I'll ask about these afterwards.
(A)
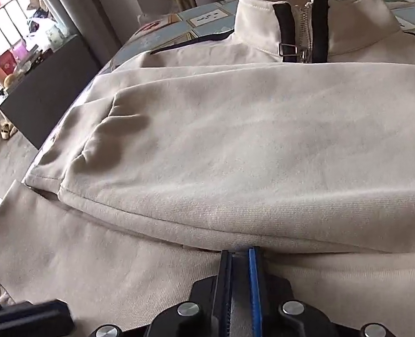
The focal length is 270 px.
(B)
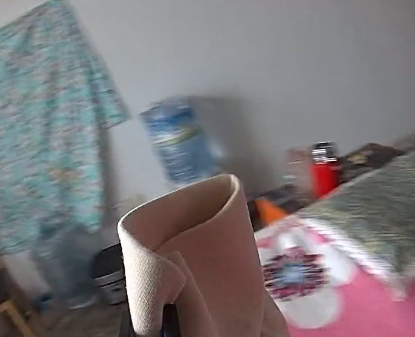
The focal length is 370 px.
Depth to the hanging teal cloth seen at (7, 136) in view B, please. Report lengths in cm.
163.5 cm
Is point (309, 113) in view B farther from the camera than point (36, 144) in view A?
Yep
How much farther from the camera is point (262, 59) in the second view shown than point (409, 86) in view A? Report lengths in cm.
177.2 cm
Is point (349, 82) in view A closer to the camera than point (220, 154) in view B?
Yep
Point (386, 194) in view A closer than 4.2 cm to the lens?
Nope
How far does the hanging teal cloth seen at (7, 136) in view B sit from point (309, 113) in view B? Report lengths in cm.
163.7 cm
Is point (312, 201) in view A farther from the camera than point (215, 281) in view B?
Nope
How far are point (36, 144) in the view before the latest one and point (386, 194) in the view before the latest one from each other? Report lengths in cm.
156.8 cm
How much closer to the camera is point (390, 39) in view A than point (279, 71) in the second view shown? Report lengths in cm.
175.7 cm
